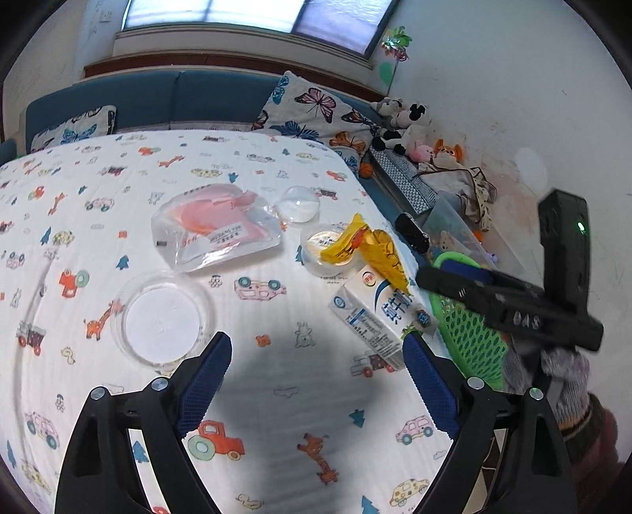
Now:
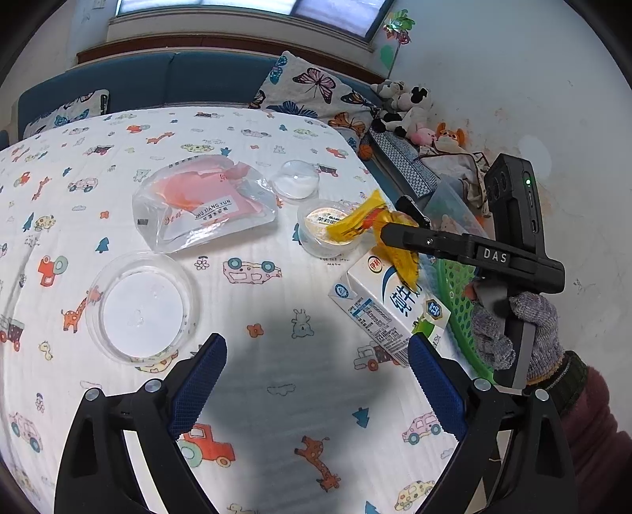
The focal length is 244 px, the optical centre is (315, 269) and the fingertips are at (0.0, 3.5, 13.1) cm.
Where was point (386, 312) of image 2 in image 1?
[378, 320]
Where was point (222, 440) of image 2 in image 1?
[233, 435]
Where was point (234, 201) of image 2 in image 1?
[243, 227]
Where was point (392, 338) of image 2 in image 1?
[384, 344]
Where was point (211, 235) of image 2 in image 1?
[224, 257]
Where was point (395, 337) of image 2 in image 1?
[387, 343]
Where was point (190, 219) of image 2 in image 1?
[205, 243]
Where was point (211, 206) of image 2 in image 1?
[224, 232]
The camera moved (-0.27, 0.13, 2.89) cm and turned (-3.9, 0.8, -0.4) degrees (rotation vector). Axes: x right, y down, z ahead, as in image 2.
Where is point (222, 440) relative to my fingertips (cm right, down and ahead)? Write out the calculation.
Same point in image 1: (233, 435)
Lens distortion: large, but it has little effect on this depth
Corrected for the turn = (233, 435) rotated by (3.9, -0.8, 0.4) degrees = (232, 412)
Parallax in y = 412 − 440 = -28 px
Pixels from centre = 412 − 269 = 143 px
Depth = (focal length × move down − pixels from centre × move ahead) / parallax = (244 × 0.13 − 143 × 2.89) / (-28) = (31.72 − 413.27) / (-28) = -381.55 / (-28) = 13.6 cm
Right of the camera ≈ -6.8 cm
Down from the camera ≈ 12.5 cm
Offset = (right, down, depth) − fingertips = (-6.8, 12.5, 13.6) − (0.0, 3.5, 13.1) = (-6.8, 9.0, 0.5) cm
Would the fingertips close on that exact spot? no
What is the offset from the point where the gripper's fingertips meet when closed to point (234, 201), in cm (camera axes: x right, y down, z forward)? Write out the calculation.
Same point in image 1: (243, 227)
Lens distortion: small
Corrected for the turn = (243, 227) rotated by (3.9, -0.8, 0.4) degrees = (239, 209)
Parallax in y = 209 − 201 = 8 px, too small to triangulate
Depth ≈ 19.3 cm
Right of the camera ≈ -6.9 cm
Down from the camera ≈ -5.7 cm
Offset = (right, down, depth) − fingertips = (-6.9, -5.7, 19.3) − (0.0, 3.5, 13.1) = (-6.9, -9.2, 6.2) cm
Would the fingertips close on that exact spot? no
